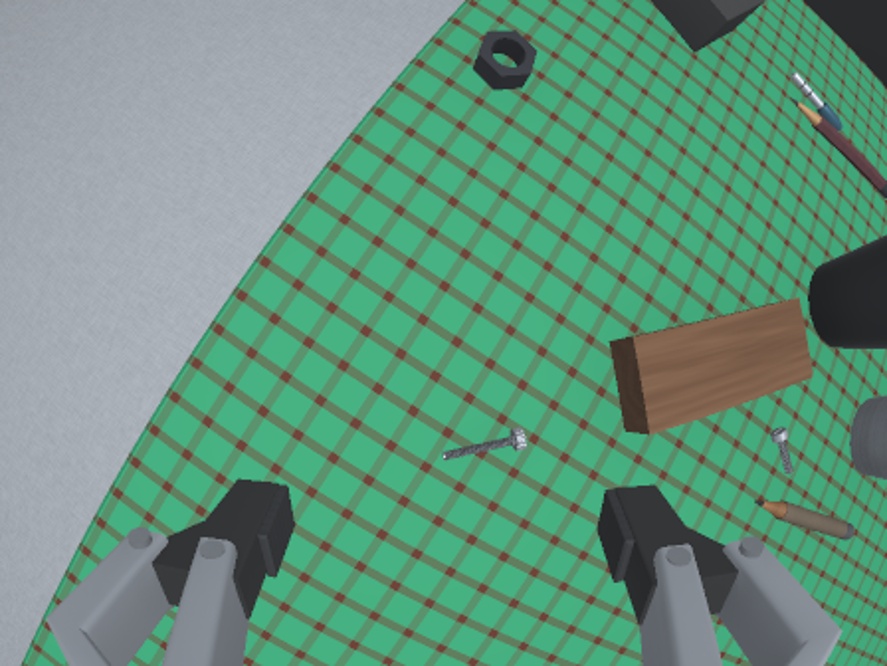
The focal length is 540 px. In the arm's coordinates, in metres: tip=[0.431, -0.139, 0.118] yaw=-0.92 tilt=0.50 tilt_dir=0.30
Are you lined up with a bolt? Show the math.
Bolt: at (492, 444)
Where the gripper would land: (396, 449)
Error right in the picture ≈ 0.038 m
Error up in the picture ≈ 0.002 m
Picture right, in the arm's axes = (cos(yaw), sin(yaw)) = (cos(-0.92), sin(-0.92)) = (0.606, -0.796)
Picture up, in the arm's axes = (-sin(yaw), cos(yaw)) = (0.796, 0.606)
Move = error right * picture right + error up * picture up = 0.038 * (0.606, -0.796) + 0.002 * (0.796, 0.606) = (0.025, -0.029) m
New position = tip + move = (0.431, -0.139) + (0.025, -0.029) = (0.456, -0.168) m
Distance to move = sqrt(0.025^2 + (-0.029)^2) = 0.038 m
Lined up (within 0.02 m)? 0.038 >= 0.02, so no
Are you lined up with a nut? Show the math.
Nut: at (513, 52)
Where the gripper would land: (396, 449)
Error right in the picture ≈ 0.050 m
Error up in the picture ≈ 0.183 m
Picture right, in the arm's axes = (cos(yaw), sin(yaw)) = (cos(-0.92), sin(-0.92)) = (0.606, -0.796)
Picture up, in the arm's axes = (-sin(yaw), cos(yaw)) = (0.796, 0.606)
Move = error right * picture right + error up * picture up = 0.050 * (0.606, -0.796) + 0.183 * (0.796, 0.606) = (0.176, 0.071) m
New position = tip + move = (0.431, -0.139) + (0.176, 0.071) = (0.607, -0.068) m
Distance to move = sqrt(0.176^2 + 0.071^2) = 0.190 m
Lined up (within 0.02 m)? 0.190 >= 0.02, so no
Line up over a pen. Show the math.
Pen: at (808, 518)
Where the gripper would land: (396, 449)
Error right in the picture ≈ 0.219 m
Error up in the picture ≈ -0.052 m
Picture right, in the arm's axes = (cos(yaw), sin(yaw)) = (cos(-0.92), sin(-0.92)) = (0.606, -0.796)
Picture up, in the arm's axes = (-sin(yaw), cos(yaw)) = (0.796, 0.606)
Move = error right * picture right + error up * picture up = 0.219 * (0.606, -0.796) + (-0.052) * (0.796, 0.606) = (0.091, -0.206) m
New position = tip + move = (0.431, -0.139) + (0.091, -0.206) = (0.522, -0.345) m
Distance to move = sqrt(0.091^2 + (-0.206)^2) = 0.225 m
Lined up before moving (within 0.02 m)? 0.225 >= 0.02, so no
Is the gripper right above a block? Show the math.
Block: at (709, 365)
Where the gripper would land: (396, 449)
Error right in the picture ≈ 0.134 m
Error up in the picture ≈ 0.032 m
Picture right, in the arm's axes = (cos(yaw), sin(yaw)) = (cos(-0.92), sin(-0.92)) = (0.606, -0.796)
Picture up, in the arm's axes = (-sin(yaw), cos(yaw)) = (0.796, 0.606)
Move = error right * picture right + error up * picture up = 0.134 * (0.606, -0.796) + 0.032 * (0.796, 0.606) = (0.107, -0.087) m
New position = tip + move = (0.431, -0.139) + (0.107, -0.087) = (0.538, -0.226) m
Distance to move = sqrt(0.107^2 + (-0.087)^2) = 0.138 m
Lined up (within 0.02 m)? 0.138 >= 0.02, so no
